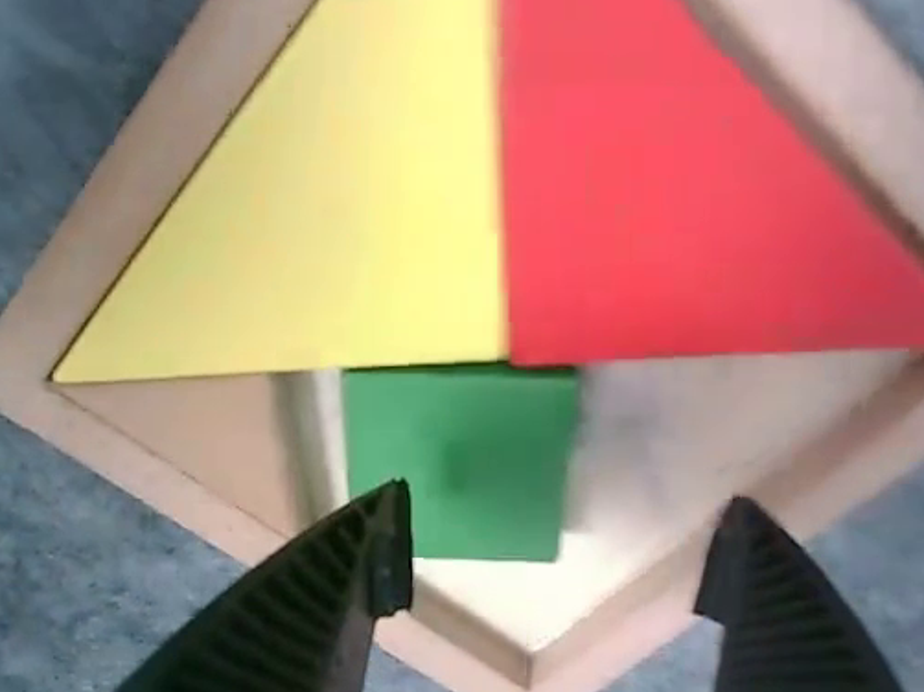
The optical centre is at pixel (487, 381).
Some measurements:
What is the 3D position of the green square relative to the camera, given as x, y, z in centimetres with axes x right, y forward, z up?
(-0.1, 12.9, -0.9)
